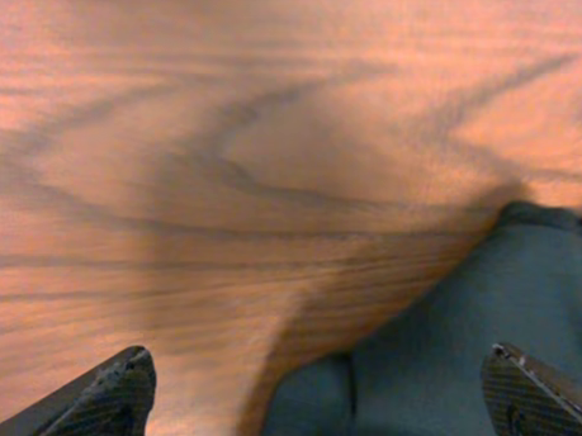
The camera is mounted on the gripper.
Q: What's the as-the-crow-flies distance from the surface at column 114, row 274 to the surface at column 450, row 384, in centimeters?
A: about 14.6 cm
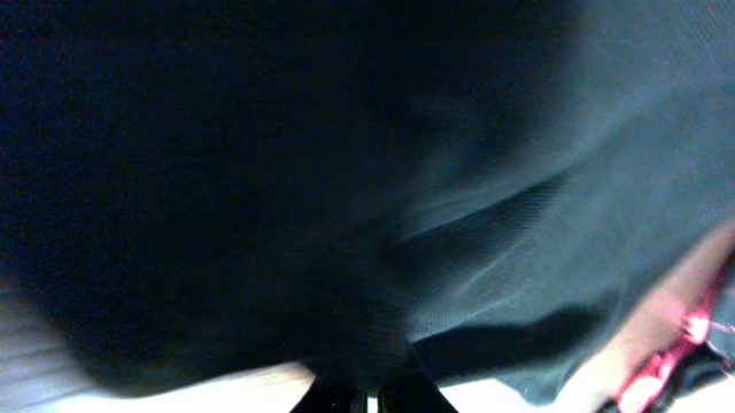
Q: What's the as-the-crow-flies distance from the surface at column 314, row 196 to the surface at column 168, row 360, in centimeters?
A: about 4.7 cm
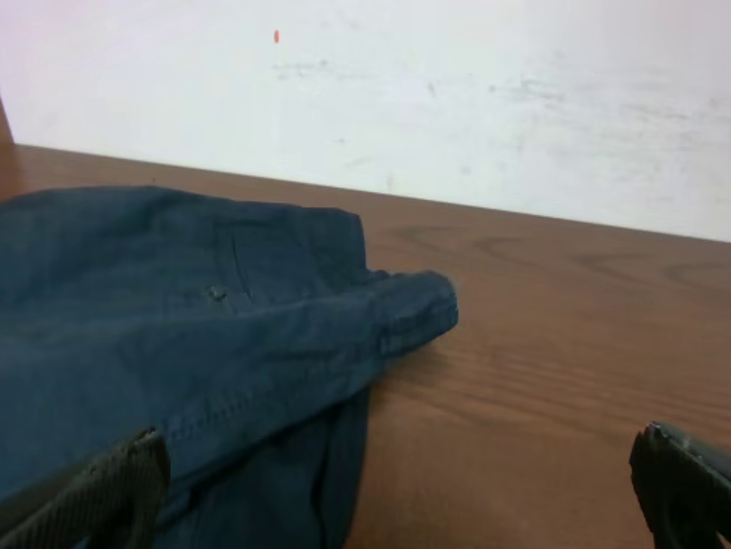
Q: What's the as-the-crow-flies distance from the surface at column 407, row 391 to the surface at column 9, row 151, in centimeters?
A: about 60.6 cm
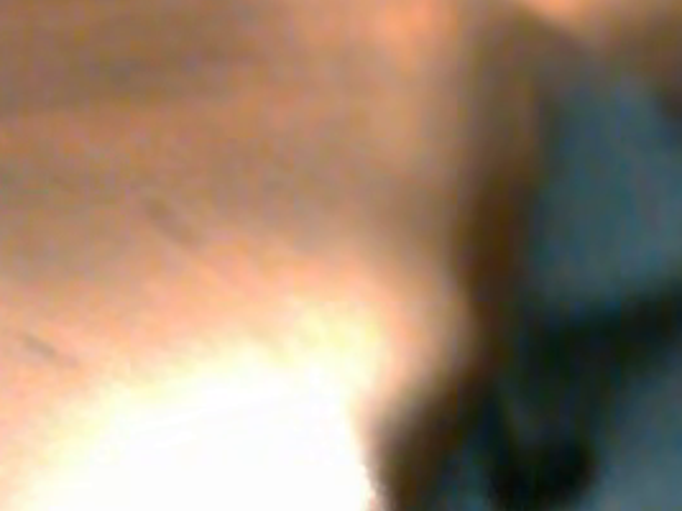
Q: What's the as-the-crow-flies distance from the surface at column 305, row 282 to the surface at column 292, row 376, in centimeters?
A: about 2.2 cm
